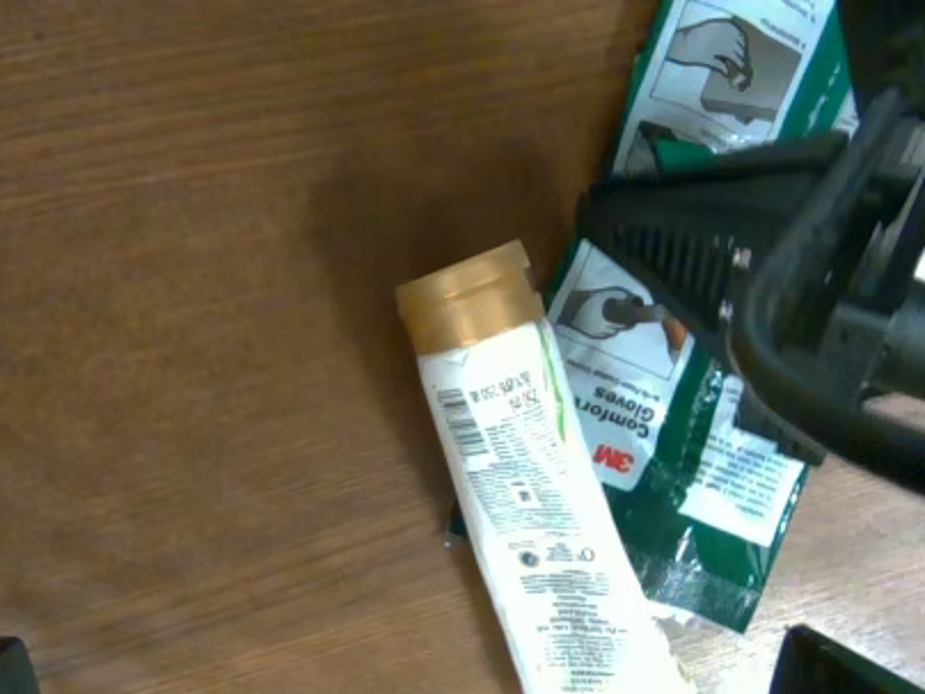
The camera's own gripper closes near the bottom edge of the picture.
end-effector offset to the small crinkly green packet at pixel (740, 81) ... 5 inches to the right, 2 inches up, 9 inches forward
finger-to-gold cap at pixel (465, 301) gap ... 6 inches
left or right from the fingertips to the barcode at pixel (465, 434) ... right
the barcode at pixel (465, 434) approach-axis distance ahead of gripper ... 6 inches
